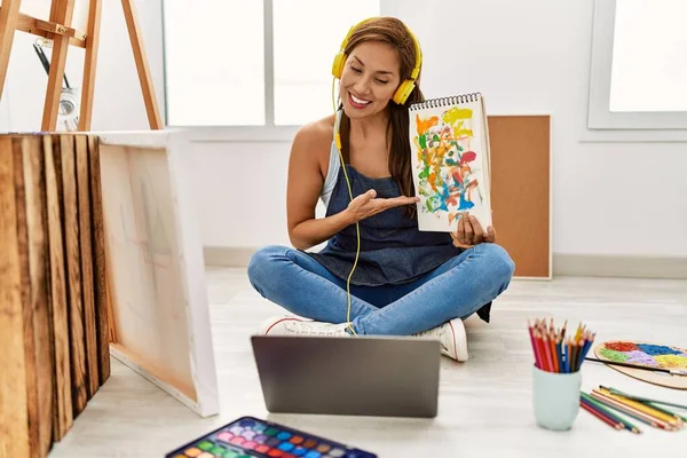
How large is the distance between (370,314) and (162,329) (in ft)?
1.51

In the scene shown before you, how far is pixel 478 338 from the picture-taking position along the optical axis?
5.36ft

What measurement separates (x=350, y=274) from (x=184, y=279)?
0.60 m

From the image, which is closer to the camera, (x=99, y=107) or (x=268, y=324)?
(x=268, y=324)

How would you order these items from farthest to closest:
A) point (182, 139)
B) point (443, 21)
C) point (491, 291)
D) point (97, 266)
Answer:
point (443, 21), point (491, 291), point (97, 266), point (182, 139)

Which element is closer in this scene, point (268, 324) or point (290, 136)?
point (268, 324)

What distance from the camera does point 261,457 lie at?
93 centimetres

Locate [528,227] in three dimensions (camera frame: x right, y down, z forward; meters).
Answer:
(0.69, -0.01, 2.44)

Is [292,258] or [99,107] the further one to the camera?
[99,107]

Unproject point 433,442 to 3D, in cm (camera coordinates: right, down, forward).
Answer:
(14, 34, 104)

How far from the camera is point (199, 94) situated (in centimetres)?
272

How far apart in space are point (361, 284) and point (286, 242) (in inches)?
42.9

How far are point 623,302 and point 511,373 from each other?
0.86 meters

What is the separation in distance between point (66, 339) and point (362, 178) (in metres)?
0.80

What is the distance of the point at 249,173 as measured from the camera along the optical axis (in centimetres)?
265

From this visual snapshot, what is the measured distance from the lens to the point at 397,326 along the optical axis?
1396 millimetres

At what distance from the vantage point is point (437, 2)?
95.3 inches

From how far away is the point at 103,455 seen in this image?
1.01m

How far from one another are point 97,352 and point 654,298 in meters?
1.72

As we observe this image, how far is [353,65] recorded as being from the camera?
1.52m

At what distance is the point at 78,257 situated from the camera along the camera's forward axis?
112 cm

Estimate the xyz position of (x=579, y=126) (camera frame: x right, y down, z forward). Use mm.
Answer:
(886, -384, 2430)

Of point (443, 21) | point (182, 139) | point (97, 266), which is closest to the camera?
point (182, 139)
